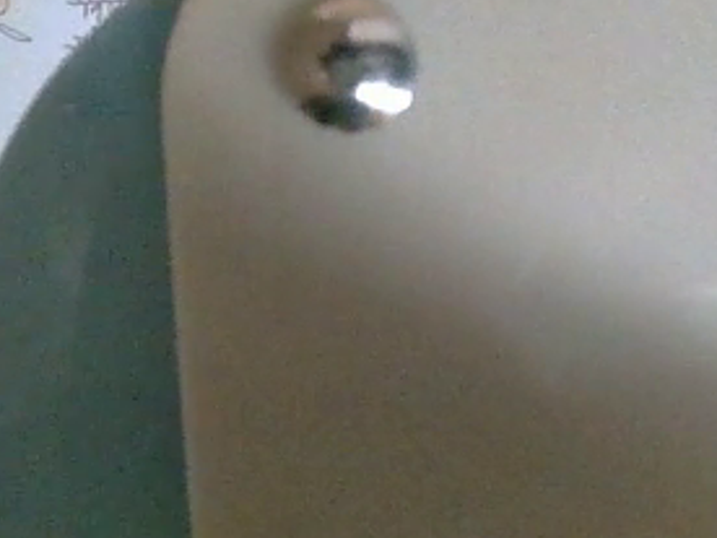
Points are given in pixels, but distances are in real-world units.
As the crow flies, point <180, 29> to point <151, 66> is 3 mm.
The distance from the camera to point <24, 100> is 282 mm.
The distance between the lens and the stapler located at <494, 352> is 54 mm.
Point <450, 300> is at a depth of 54 mm.
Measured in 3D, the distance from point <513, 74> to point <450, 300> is 12 mm.
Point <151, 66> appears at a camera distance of 56 mm.
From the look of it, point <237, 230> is 54 mm from the camera.
